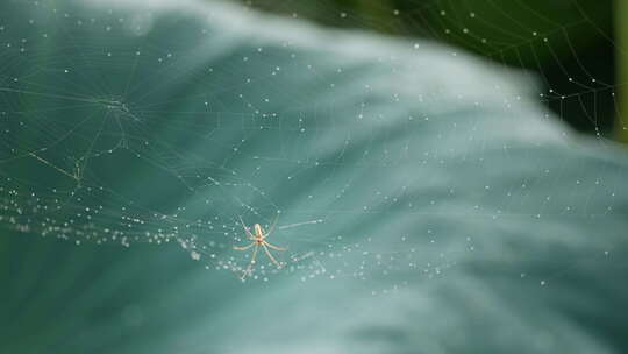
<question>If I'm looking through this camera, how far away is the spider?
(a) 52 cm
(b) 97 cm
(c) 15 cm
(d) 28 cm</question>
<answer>d</answer>
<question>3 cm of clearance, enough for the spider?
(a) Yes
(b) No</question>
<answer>a</answer>
